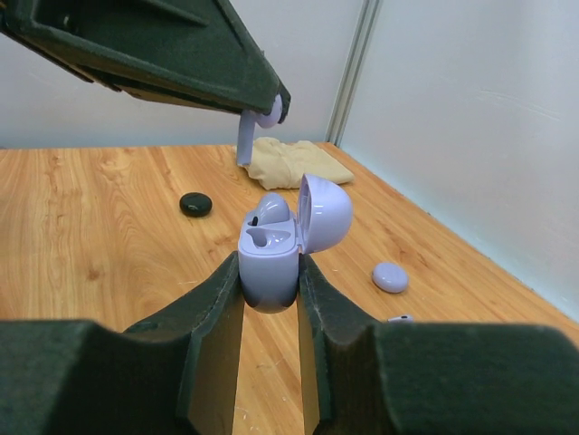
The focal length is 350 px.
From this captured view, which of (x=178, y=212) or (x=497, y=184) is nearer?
(x=178, y=212)

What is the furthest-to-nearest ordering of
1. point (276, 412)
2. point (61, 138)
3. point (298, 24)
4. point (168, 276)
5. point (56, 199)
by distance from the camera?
point (298, 24), point (61, 138), point (56, 199), point (168, 276), point (276, 412)

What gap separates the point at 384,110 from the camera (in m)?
0.80

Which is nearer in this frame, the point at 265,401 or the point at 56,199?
the point at 265,401

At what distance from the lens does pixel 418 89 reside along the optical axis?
0.72 metres

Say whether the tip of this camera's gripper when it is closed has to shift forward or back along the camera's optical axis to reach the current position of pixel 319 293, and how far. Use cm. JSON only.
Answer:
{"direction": "back", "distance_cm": 5.0}

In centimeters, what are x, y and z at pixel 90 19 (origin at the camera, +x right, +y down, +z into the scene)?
(-6.7, -6.7, 11.9)

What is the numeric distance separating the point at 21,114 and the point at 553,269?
0.91 metres

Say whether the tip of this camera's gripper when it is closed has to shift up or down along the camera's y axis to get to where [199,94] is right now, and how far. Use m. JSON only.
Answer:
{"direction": "up", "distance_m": 0.062}

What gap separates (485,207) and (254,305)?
636 mm

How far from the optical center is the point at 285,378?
1.118 feet

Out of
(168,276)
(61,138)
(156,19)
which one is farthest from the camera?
(61,138)

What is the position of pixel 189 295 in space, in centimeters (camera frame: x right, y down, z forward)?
(-2.7, 2.2, 9.7)

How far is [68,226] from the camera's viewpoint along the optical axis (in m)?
0.46

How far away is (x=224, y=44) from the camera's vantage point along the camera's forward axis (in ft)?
0.40

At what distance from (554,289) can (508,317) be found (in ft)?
0.45

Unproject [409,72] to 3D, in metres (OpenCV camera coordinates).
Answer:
(0.256, -0.299, 0.732)

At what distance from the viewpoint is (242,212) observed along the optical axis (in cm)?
57.0

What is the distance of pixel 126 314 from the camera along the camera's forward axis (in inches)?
14.35

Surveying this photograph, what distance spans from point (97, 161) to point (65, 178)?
0.07 m

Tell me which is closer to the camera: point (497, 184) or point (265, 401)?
point (265, 401)

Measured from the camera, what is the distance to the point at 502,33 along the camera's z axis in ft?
1.86

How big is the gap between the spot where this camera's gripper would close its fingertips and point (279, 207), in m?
0.03

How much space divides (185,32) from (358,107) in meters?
0.81

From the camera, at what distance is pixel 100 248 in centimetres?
43.6

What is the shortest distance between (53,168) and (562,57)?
0.80 m

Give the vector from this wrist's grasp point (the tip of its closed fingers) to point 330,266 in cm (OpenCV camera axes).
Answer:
(6.9, 5.4, 35.2)
